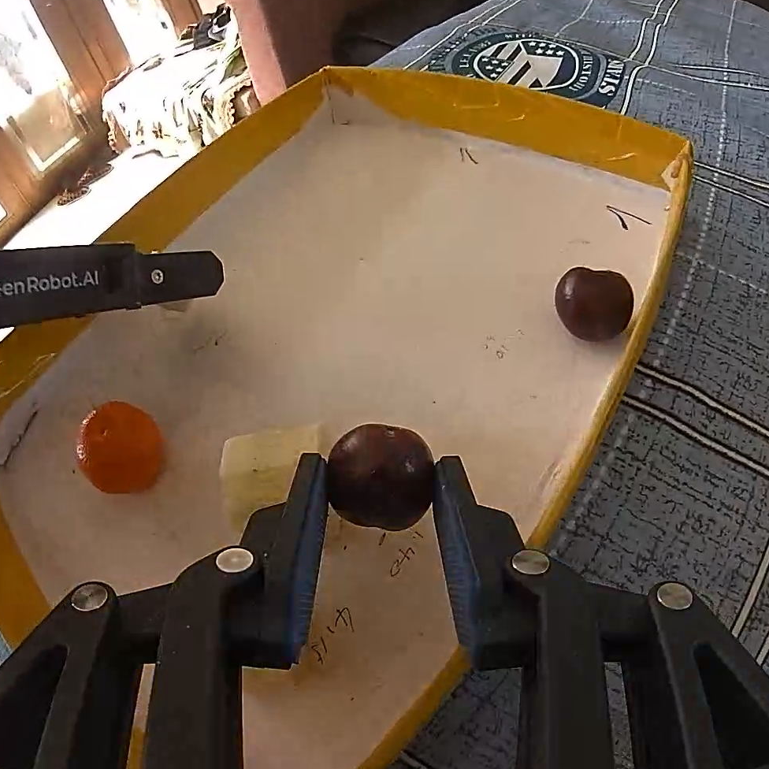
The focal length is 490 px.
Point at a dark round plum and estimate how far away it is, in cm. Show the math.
Position in the image: (380, 476)
Opposite edges: (374, 526), (388, 425)
Size in the image = √((388 − 374)² + (526 − 425)²) = 102 px
Actual size ≈ 2.5 cm
Depth = focal length × actual size / size in the image = 490 × 2.5 / 102 = 12.0 cm
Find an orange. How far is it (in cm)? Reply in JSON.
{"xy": [121, 440], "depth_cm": 15.7}
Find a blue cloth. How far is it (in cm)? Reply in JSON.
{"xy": [760, 469], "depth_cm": 12.7}
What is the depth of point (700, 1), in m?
0.368
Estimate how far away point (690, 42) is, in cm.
30.9
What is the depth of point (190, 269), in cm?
17.5
